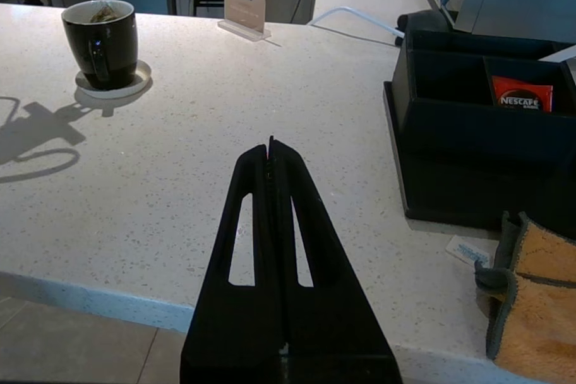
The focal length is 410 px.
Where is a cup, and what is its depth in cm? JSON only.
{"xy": [100, 42], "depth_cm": 48.9}
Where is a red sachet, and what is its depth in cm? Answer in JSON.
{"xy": [522, 96], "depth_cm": 44.3}
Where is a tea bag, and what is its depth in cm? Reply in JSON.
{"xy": [102, 14], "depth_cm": 52.0}
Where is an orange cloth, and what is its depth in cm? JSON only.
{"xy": [568, 304], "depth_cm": 27.0}
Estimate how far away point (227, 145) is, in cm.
44.4
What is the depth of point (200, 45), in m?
0.624
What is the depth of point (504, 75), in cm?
45.6
